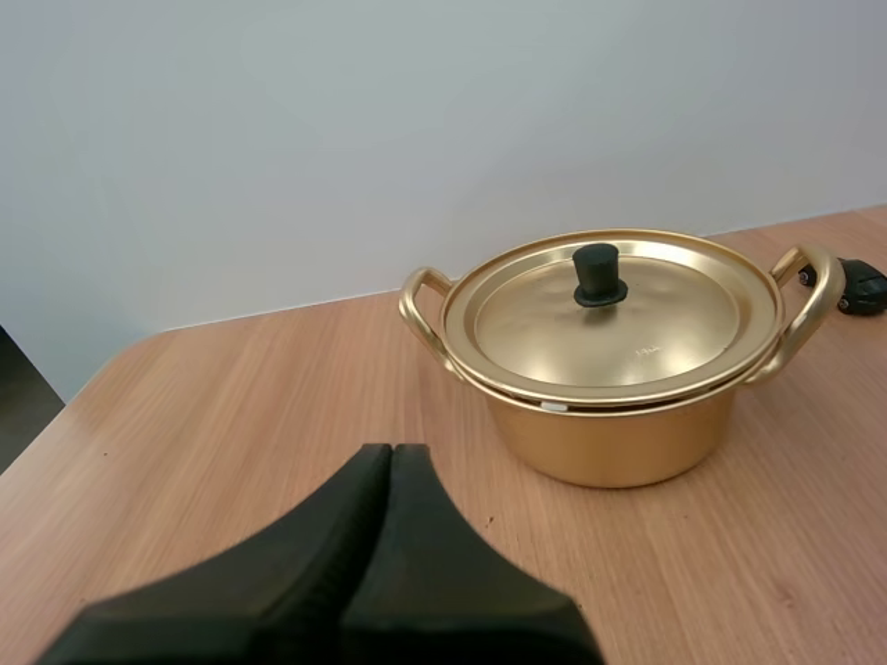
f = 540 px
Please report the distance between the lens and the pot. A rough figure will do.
23 centimetres
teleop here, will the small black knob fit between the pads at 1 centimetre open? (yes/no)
no
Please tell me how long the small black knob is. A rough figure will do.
3 centimetres
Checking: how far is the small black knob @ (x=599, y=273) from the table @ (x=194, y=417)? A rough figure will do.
30 centimetres
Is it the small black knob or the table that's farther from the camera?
the table
